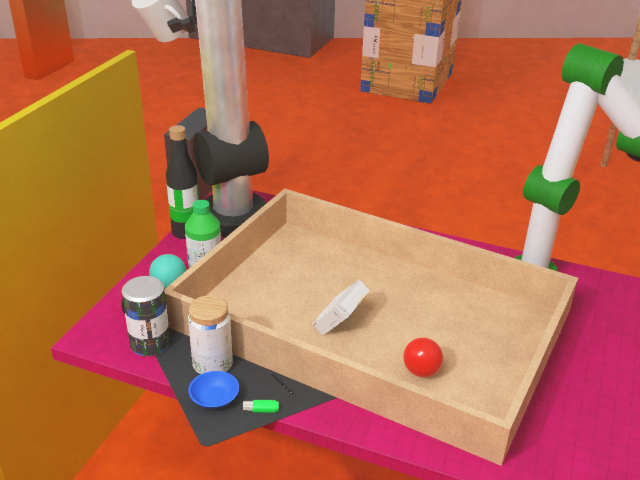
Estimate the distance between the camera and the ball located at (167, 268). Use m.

1.36 m.

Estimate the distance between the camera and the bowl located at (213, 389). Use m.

1.19 m.

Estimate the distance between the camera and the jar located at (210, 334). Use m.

1.16 m.

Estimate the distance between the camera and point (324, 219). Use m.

1.54 m.

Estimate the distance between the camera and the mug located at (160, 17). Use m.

1.58 m.

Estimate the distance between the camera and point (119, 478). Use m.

1.80 m.

